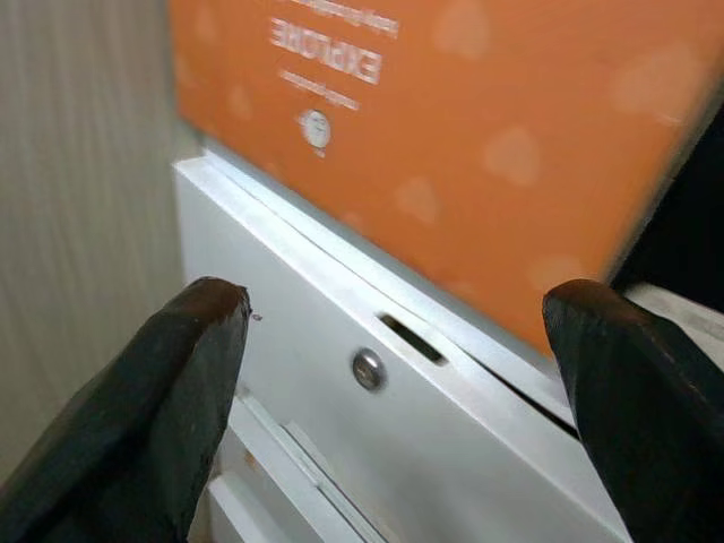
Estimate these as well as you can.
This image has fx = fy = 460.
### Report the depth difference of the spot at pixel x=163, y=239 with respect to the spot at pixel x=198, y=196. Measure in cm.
4.7 centimeters

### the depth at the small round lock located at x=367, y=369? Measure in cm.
21.5 centimeters

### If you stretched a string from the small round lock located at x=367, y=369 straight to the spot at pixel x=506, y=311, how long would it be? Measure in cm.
7.5 centimeters

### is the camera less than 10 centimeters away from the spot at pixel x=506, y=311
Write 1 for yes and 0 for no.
0

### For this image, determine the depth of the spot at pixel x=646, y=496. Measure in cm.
6.9 centimeters

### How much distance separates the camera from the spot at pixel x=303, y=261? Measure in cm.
23.2 centimeters

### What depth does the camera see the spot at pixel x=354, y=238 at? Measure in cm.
22.2 centimeters

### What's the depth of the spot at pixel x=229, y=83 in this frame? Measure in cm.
23.5 centimeters

